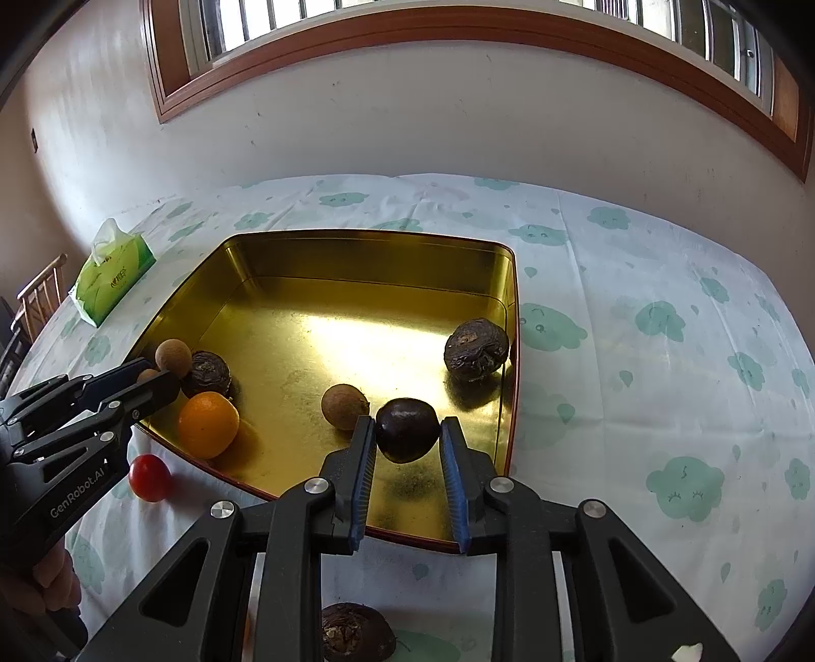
(1) To drag the dark round fruit at 477,348 across to the red tomato at 151,479, does it go up or down in the image?
A) up B) down
Solution: B)
(2) To get to the glossy dark fruit at 406,421, must the red tomato at 151,479 move right or left in the picture?
A) left B) right
Solution: B)
(3) Compared with 2 cm, is the dark round fruit at 477,348 wider?
A) No B) Yes
Solution: B)
(4) in this photo, which way does the red tomato at 151,479 have to slide to end up at the dark round fruit at 477,348: right or left?
A) right B) left
Solution: A)
